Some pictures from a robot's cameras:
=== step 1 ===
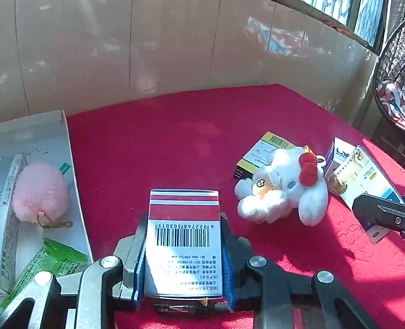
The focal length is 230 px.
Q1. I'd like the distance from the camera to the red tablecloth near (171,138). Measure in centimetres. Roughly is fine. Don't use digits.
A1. thirty-four centimetres

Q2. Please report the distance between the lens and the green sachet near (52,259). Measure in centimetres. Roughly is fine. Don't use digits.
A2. sixteen centimetres

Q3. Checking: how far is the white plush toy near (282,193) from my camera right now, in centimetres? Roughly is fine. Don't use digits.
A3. twenty-one centimetres

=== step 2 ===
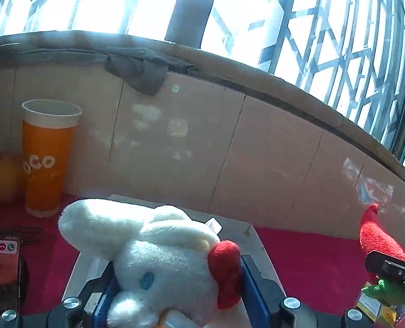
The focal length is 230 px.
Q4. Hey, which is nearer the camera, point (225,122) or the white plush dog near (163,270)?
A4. the white plush dog near (163,270)

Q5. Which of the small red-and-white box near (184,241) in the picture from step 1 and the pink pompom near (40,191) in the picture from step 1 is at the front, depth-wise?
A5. the small red-and-white box

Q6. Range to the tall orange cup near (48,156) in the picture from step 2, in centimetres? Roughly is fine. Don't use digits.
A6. twenty-four centimetres

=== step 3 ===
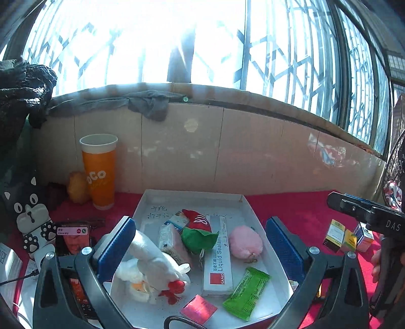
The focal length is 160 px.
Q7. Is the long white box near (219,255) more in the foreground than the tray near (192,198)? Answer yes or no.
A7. yes

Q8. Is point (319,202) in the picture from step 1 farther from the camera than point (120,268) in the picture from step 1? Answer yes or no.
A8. yes

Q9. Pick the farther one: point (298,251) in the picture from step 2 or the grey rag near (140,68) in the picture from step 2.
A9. point (298,251) in the picture from step 2

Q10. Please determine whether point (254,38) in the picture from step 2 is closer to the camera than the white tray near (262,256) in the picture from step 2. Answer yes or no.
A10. no

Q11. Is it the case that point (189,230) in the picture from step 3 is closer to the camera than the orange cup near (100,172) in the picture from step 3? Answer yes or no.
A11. yes

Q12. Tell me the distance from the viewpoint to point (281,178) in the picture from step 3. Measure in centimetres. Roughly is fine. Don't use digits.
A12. forty-eight centimetres

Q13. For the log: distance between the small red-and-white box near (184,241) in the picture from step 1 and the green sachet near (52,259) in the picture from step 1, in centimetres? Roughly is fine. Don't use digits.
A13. fifteen centimetres

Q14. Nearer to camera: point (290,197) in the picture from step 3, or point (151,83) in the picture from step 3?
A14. point (151,83) in the picture from step 3

